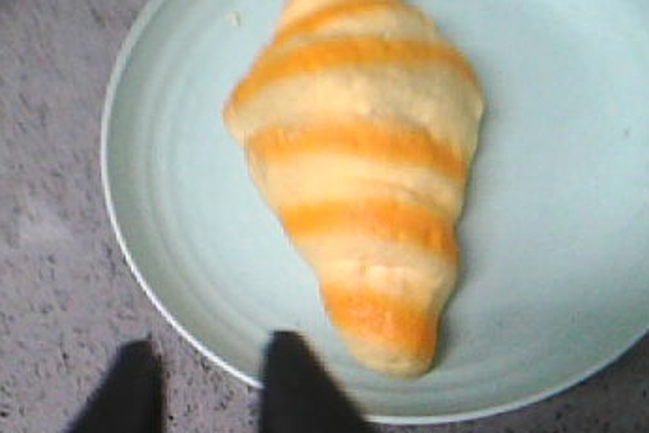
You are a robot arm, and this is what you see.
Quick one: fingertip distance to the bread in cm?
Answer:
Around 17.6 cm.
